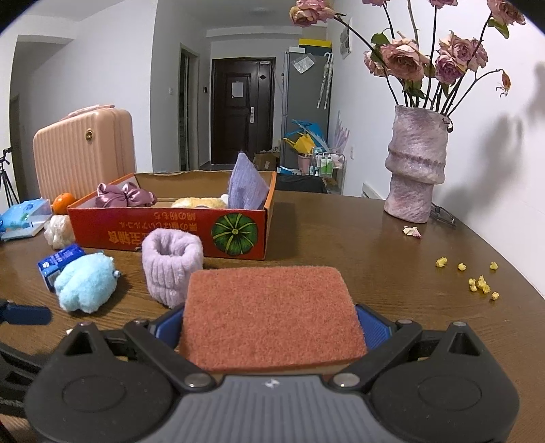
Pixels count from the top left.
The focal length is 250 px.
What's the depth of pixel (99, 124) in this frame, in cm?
approx. 42.3 cm
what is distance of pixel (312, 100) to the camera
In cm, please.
approx. 257.3 cm
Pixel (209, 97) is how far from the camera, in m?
approx. 4.040 m
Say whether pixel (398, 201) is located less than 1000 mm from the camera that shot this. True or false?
true
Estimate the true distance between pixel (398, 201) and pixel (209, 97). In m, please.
approx. 4.678 m
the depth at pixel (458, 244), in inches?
approx. 15.7 in
